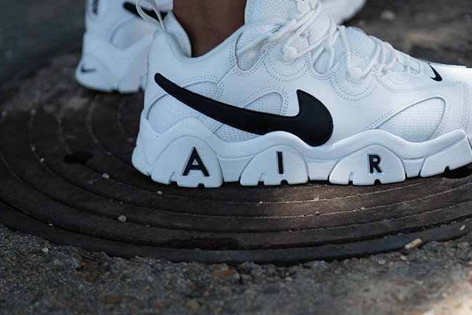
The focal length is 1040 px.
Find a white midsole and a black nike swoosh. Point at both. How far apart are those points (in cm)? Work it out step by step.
White midsole: pixel (305, 157), depth: about 82.3 cm
Black nike swoosh: pixel (258, 121), depth: about 81.4 cm
Difference in the image plane: about 4.6 cm
Depth difference = 82.3 - 81.4 = 0.9 cm
Total distance = sqrt(difference in the image plane^2 + depth difference^2) = sqrt(4.6^2 + 0.9^2) = 4.7 cm
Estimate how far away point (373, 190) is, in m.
0.823
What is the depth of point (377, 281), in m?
0.735
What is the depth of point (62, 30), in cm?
117.6
